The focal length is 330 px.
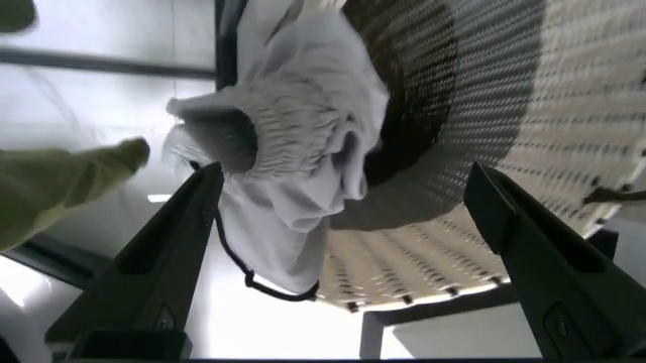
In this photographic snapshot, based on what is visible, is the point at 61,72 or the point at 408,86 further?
the point at 408,86

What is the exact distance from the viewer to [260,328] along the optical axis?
69.4cm

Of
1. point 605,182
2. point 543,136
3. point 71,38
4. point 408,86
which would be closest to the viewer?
point 605,182

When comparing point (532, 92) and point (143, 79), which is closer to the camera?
point (532, 92)

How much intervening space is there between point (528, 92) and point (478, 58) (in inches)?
4.67

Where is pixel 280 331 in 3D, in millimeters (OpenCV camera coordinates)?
(-88, 328, 711)

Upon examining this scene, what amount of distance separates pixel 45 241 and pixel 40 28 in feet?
1.112

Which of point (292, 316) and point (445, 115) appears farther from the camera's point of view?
point (292, 316)

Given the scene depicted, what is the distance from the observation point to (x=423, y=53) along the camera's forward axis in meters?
0.597

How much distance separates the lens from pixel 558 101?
0.386 metres

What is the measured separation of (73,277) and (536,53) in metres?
0.784

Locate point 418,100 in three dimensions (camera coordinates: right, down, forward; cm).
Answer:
(18.5, -15.3, 61.3)

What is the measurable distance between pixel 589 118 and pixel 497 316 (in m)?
0.627

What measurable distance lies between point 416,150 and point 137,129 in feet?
1.592

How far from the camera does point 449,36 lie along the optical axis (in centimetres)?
55.9

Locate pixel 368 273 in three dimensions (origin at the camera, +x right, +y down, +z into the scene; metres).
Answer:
(0.044, 0.084, 0.296)

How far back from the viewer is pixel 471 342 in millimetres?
707

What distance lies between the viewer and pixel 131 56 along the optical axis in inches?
20.78

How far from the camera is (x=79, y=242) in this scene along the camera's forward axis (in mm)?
558

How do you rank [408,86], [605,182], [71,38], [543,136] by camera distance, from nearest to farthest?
[605,182]
[543,136]
[71,38]
[408,86]

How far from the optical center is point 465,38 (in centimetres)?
53.6

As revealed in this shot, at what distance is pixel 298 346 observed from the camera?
0.739 m

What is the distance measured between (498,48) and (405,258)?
1.193 feet
